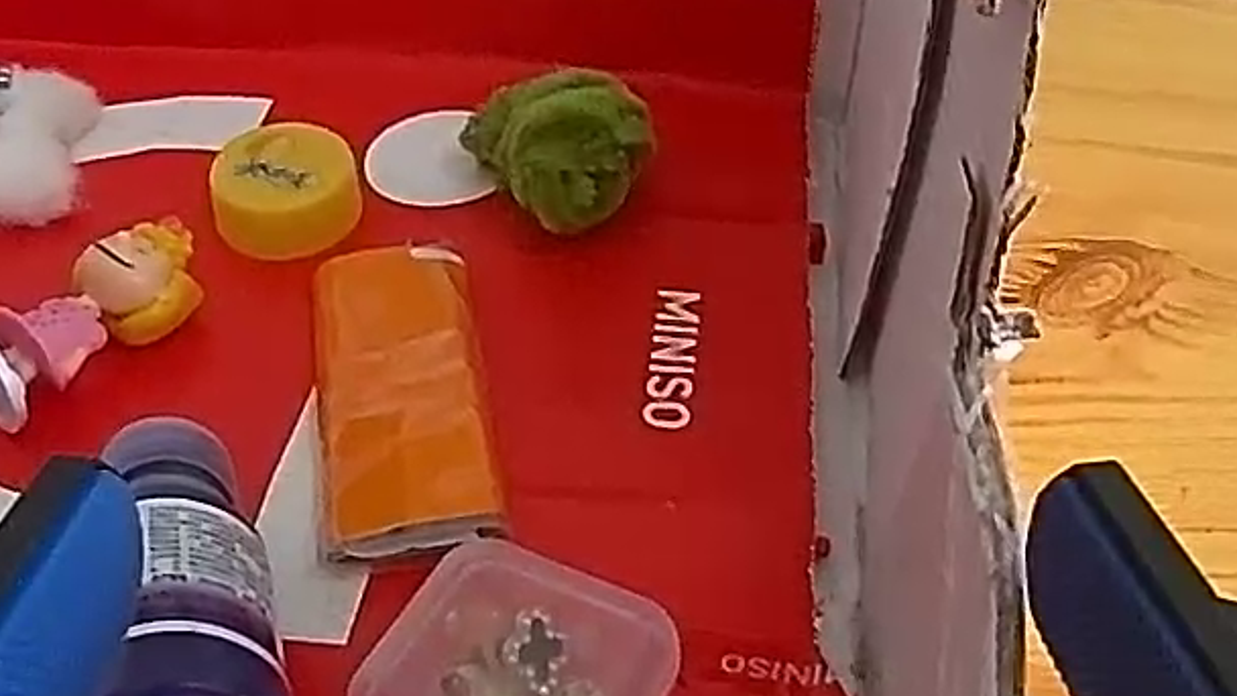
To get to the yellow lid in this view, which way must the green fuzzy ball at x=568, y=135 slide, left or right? left
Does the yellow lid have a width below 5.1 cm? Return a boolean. true
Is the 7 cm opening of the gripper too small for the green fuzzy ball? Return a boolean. false
